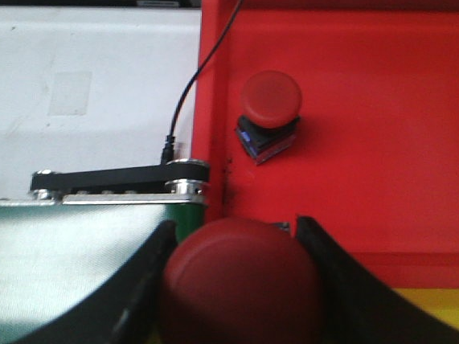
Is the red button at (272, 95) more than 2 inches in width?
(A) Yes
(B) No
(B)
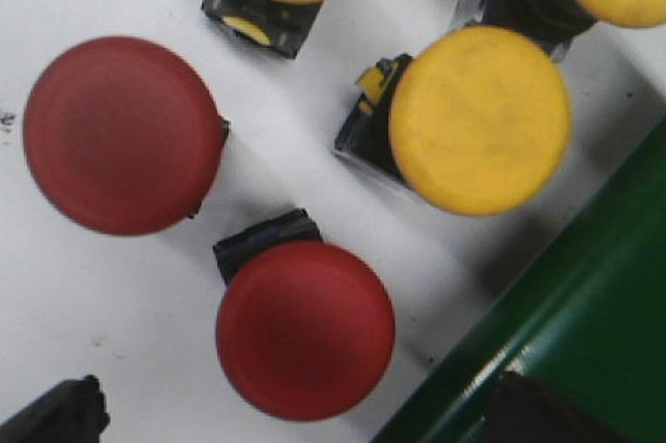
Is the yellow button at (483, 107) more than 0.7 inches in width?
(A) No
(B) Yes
(B)
